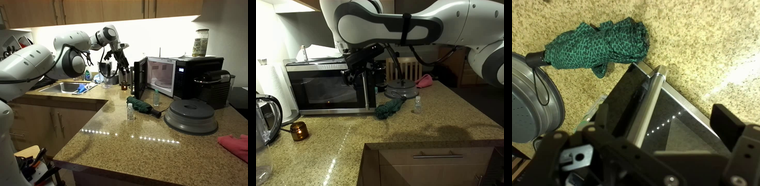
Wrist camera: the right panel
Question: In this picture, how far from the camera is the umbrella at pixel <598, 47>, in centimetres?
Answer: ~31 cm.

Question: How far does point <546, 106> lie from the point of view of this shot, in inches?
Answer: ~18 in.

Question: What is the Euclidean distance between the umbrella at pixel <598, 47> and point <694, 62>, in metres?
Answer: ~0.17 m.

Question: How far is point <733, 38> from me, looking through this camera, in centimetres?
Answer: ~30 cm.

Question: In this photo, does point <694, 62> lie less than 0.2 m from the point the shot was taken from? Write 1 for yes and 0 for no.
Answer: 0

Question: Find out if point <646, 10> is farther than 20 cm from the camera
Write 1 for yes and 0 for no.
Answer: 1

